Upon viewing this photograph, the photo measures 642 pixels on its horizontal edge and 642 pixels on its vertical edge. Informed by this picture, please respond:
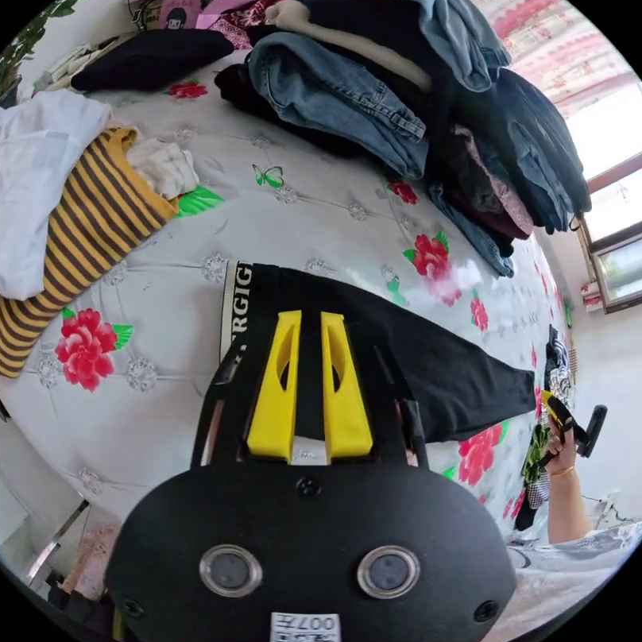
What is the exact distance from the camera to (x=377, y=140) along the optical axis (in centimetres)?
27.4

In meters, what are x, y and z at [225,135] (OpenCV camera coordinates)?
(-0.145, -0.283, 0.251)

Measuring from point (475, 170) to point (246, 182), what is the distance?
41.1 centimetres

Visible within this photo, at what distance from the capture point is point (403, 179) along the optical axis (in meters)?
0.411

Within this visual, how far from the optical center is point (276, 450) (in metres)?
0.061

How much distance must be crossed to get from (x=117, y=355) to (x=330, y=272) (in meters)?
0.261

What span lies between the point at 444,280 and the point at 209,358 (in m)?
0.412

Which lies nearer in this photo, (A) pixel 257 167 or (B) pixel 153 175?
(B) pixel 153 175

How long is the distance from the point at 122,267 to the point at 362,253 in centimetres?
30.6

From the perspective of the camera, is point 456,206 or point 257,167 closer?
point 257,167

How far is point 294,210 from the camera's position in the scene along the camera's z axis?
27.7 cm

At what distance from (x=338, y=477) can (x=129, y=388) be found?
223 millimetres

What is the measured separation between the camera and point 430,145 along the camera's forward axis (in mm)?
343

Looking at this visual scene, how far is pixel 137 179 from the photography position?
14.9 centimetres

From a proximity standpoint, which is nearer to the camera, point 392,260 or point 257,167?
point 257,167

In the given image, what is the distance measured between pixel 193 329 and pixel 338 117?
334 millimetres

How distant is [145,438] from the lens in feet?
0.520

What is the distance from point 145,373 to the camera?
6.86 inches

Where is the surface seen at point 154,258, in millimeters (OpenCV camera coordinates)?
(-177, -65, 194)

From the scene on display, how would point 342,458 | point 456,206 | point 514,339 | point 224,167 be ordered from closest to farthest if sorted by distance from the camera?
point 342,458 < point 224,167 < point 456,206 < point 514,339

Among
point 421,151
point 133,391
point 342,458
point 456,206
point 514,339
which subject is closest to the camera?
point 342,458

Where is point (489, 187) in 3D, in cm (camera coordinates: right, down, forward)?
(32.4, -25.1, 30.9)

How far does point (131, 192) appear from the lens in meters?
0.146
